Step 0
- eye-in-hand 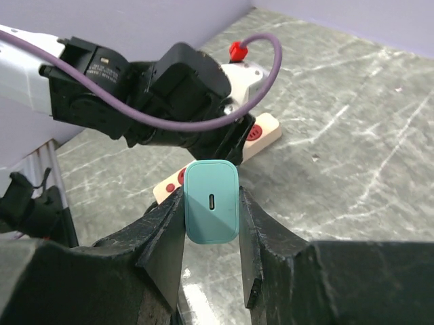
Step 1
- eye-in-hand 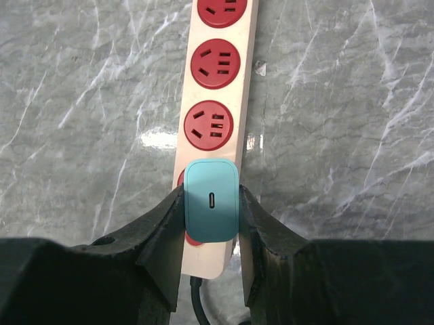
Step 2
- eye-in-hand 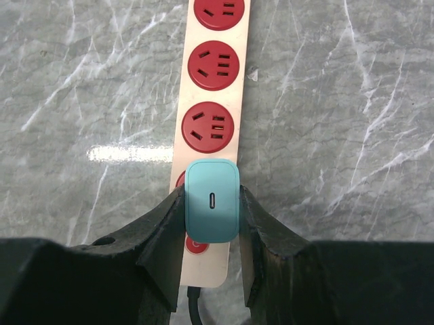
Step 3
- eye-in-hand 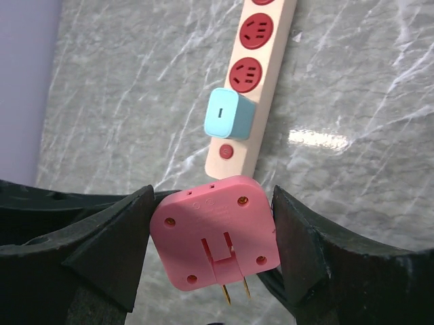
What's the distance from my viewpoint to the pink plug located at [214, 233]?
13.6 cm.

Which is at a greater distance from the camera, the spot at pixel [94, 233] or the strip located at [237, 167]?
The strip located at [237, 167].

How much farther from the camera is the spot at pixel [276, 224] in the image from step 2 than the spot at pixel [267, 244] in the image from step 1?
2.0 cm.

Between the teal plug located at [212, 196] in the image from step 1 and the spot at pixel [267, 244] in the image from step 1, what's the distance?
6.4 cm.

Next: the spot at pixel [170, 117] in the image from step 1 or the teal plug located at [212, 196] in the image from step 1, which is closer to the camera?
The teal plug located at [212, 196] in the image from step 1.

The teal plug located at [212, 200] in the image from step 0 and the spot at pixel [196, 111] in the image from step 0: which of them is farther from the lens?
The spot at pixel [196, 111] in the image from step 0.

